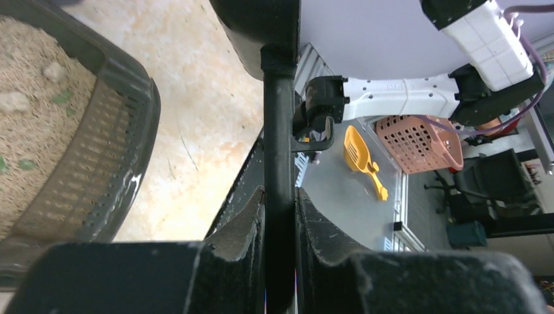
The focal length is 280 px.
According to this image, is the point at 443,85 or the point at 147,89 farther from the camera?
the point at 443,85

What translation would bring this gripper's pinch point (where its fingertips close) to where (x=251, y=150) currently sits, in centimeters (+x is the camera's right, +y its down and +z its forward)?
(-5.6, -3.2, 37.4)

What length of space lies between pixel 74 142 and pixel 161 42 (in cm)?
25.0

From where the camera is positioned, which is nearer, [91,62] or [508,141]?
[91,62]

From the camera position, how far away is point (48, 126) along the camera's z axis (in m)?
0.293

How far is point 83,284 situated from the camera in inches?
1.26

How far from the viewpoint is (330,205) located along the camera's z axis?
2.117 feet

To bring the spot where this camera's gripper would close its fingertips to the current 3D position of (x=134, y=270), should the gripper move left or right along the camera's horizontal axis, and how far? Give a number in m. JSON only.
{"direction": "left", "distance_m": 0.018}

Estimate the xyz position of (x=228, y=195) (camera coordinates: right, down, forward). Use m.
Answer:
(-0.086, 0.063, 0.457)

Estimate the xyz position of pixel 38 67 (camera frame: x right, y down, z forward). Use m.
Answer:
(-0.259, -0.095, 0.296)

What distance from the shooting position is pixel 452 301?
31 mm

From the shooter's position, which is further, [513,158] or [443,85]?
[513,158]

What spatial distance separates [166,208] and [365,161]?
0.546 m

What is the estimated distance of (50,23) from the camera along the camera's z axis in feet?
0.966

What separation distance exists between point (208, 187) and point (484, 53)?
17.23 inches

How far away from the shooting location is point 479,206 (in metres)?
3.651

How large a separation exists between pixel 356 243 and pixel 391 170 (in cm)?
91.4

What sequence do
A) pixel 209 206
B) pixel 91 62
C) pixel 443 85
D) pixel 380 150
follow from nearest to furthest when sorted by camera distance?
pixel 91 62
pixel 209 206
pixel 443 85
pixel 380 150

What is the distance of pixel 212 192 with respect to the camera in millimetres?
438

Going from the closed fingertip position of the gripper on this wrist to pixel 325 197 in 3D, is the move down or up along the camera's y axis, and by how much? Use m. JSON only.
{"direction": "down", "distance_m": 0.073}

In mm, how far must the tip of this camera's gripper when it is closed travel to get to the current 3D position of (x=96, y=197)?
210

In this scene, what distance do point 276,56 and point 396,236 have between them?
0.841 metres

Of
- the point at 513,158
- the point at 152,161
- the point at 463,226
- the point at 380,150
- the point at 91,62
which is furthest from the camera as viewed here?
the point at 463,226

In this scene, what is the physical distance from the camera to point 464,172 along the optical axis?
3547 millimetres

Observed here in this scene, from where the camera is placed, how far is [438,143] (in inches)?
33.61

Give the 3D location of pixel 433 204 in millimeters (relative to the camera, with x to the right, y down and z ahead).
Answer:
(1968, 614, 3635)

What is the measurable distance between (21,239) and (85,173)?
69mm
